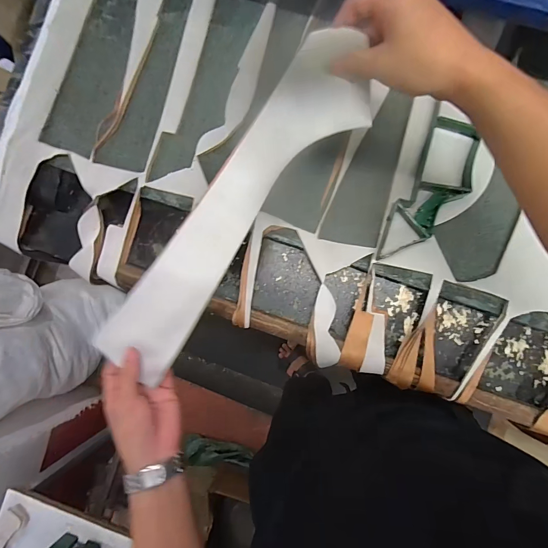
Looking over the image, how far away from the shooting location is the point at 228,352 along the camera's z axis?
4.610 feet

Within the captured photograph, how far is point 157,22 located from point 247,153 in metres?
0.345

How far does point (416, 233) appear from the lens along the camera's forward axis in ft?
1.540

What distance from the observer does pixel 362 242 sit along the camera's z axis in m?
0.489

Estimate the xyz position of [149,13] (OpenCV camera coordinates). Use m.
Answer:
(-0.202, -0.423, 0.531)

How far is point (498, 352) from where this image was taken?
492 millimetres

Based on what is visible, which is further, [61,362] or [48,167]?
[61,362]

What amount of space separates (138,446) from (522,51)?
74.0 cm

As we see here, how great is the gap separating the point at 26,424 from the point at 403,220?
4.572 feet

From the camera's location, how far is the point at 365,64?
312mm

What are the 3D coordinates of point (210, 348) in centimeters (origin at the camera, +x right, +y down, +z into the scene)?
(-27.3, 32.1, 140.5)

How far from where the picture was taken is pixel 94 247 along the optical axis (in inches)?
20.83

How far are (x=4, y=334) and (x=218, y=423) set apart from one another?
2.901ft

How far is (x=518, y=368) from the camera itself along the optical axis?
1.607 ft

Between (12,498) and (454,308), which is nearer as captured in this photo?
(454,308)

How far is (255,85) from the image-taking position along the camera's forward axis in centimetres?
51.5

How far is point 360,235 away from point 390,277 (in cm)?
7.8

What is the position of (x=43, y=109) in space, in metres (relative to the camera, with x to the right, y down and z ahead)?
(-0.376, -0.269, 0.535)

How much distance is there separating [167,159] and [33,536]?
0.963m

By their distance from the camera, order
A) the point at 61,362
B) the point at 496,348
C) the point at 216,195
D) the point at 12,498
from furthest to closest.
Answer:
1. the point at 61,362
2. the point at 12,498
3. the point at 496,348
4. the point at 216,195

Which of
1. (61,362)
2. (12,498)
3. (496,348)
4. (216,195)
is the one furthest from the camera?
(61,362)

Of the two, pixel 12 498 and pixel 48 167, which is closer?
pixel 48 167

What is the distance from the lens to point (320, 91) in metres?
0.349
